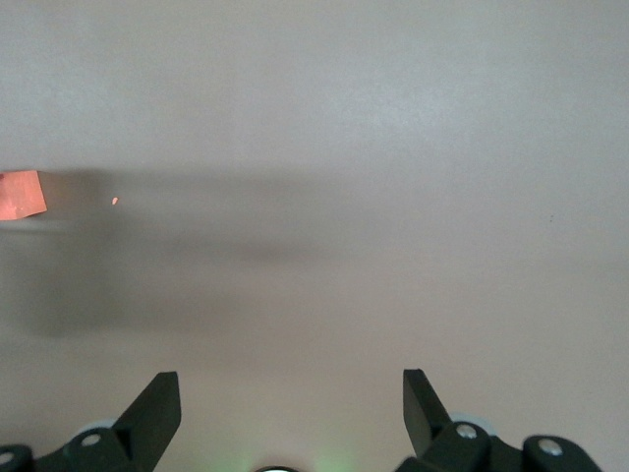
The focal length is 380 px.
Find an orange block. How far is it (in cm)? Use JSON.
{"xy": [21, 187], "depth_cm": 54.7}
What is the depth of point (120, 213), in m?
0.584
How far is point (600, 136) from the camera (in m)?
0.525
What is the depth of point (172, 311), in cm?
62.0
